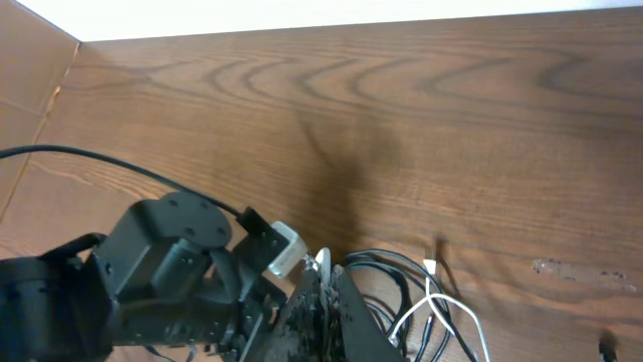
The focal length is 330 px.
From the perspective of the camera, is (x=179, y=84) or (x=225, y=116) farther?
(x=179, y=84)

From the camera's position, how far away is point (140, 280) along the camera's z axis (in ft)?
0.692

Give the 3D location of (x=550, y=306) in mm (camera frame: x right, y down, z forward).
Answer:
(231, 126, 321)

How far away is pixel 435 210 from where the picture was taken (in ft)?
1.277

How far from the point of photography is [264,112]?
53.5 centimetres

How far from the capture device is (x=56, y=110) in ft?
2.663

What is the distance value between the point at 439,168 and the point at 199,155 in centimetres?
39.5

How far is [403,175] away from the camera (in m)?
0.416

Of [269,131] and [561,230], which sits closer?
[561,230]

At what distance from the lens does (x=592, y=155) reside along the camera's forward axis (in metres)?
0.341

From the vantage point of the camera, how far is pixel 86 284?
0.222m

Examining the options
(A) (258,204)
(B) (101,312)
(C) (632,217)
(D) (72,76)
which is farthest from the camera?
(D) (72,76)

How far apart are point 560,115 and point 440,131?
0.418 ft

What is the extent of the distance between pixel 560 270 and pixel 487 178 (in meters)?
0.116

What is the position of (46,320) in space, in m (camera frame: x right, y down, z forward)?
(-0.161, 0.083, 0.191)

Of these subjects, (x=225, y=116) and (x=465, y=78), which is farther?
(x=225, y=116)

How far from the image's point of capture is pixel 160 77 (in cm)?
67.4

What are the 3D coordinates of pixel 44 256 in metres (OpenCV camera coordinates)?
(-0.192, 0.054, 0.227)

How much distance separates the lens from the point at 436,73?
0.435 metres

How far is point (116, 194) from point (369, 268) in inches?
20.37

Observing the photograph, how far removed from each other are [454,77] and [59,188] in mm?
819

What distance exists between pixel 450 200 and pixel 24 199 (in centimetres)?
92.8

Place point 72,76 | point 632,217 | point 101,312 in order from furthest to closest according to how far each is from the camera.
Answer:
point 72,76 → point 632,217 → point 101,312
